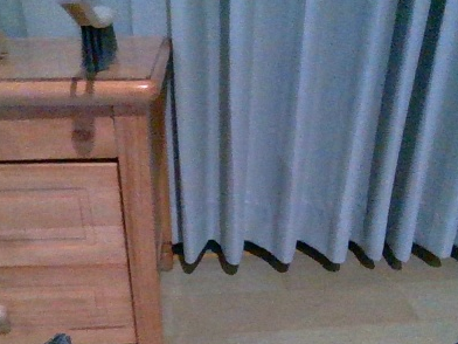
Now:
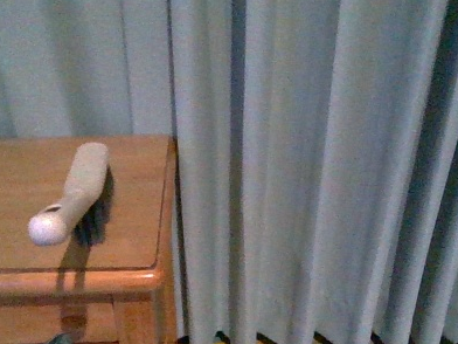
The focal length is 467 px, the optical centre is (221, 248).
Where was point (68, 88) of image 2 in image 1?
hidden
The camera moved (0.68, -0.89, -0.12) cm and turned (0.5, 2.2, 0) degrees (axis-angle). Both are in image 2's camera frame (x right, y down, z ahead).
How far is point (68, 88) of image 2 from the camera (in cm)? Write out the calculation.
Match in image 1: hidden, so can't triangulate
Depth ~ 71.8 cm
